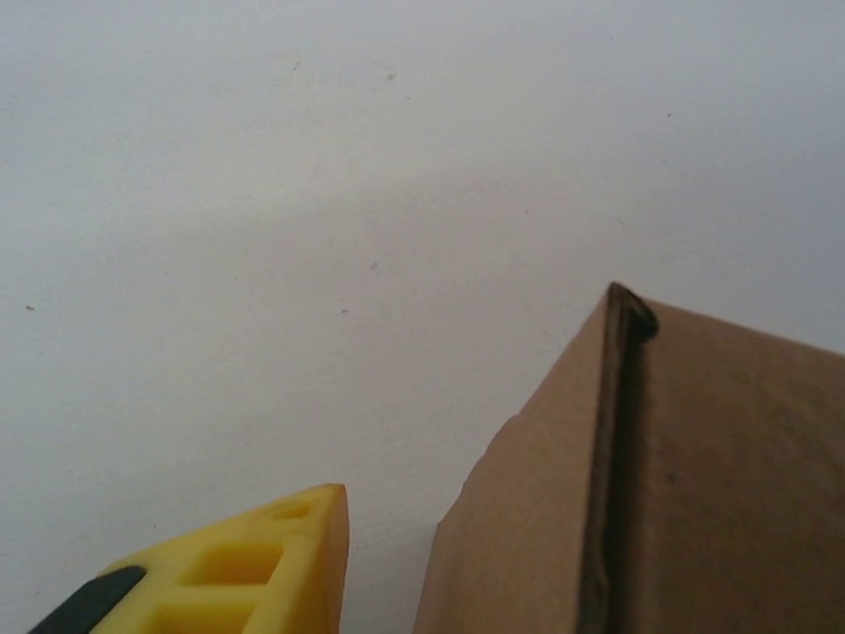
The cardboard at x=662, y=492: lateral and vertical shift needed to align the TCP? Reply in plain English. Go 25 millimeters to the right and 30 millimeters up.
